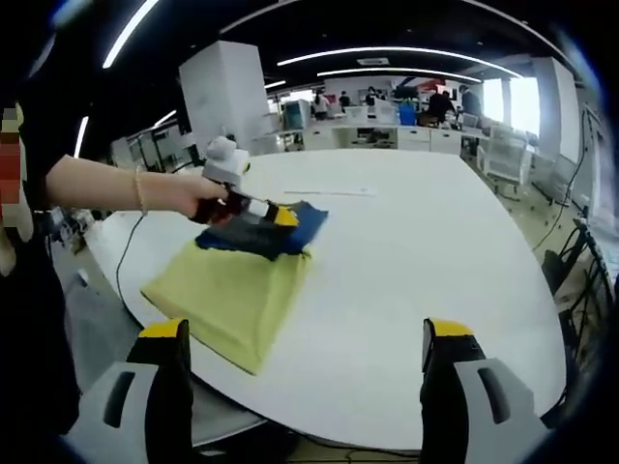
- Looking at this photo, is the spot at pixel column 209, row 146 or the spot at pixel column 445, row 150 farther from where the picture was taken?
= spot at pixel column 445, row 150
- Between the spot at pixel column 349, row 235 and the spot at pixel column 343, row 132, what's closest to the camera?
= spot at pixel column 349, row 235
- Can you tell how far the spot at pixel column 324, row 258 is from the camera, in cm? Just the number.
= 38
- Checking: how far is the spot at pixel column 271, row 71 from my camera right now, in cm? Just the number.
= 468
